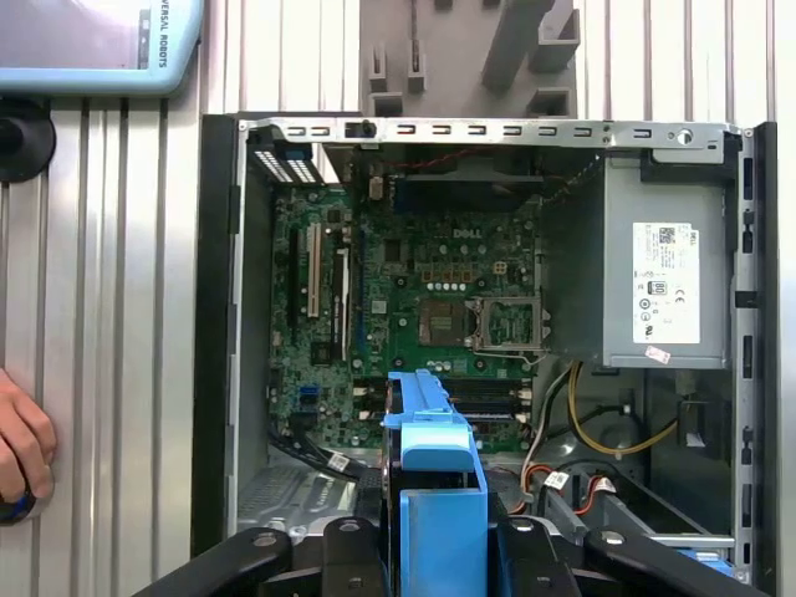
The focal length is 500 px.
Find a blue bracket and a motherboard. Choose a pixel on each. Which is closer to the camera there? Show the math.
Blue bracket: pixel (443, 521), depth ≈ 11.8 cm
Motherboard: pixel (386, 289), depth ≈ 46.0 cm
Comparison: 11.8 < 46.0
Closer to the camera: blue bracket
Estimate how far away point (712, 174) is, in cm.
31.1
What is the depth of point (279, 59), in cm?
48.8
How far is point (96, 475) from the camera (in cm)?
48.1
